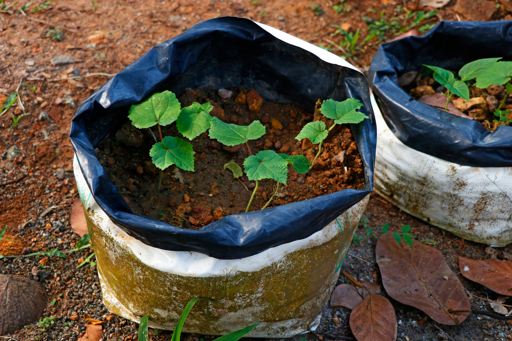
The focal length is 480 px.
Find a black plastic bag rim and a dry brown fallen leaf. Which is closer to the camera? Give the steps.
Black plastic bag rim: pixel (233, 219), depth ≈ 51.2 cm
Dry brown fallen leaf: pixel (421, 279), depth ≈ 68.3 cm
Depths: 51.2 < 68.3
Closer to the camera: black plastic bag rim
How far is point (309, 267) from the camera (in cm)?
56.2
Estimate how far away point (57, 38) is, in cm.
93.5
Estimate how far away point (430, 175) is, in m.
0.705
